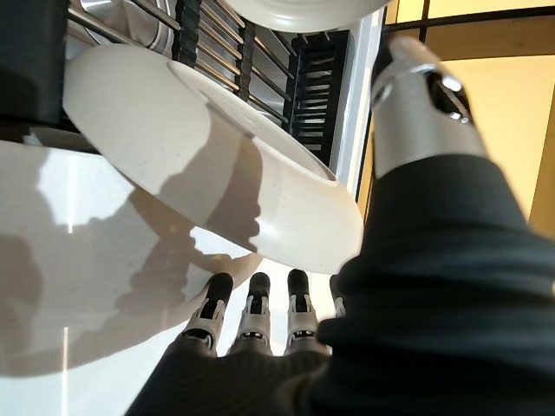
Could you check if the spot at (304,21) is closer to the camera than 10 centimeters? no
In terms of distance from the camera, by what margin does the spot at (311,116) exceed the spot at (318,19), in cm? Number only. 8.0
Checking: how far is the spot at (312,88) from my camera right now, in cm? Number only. 32.6
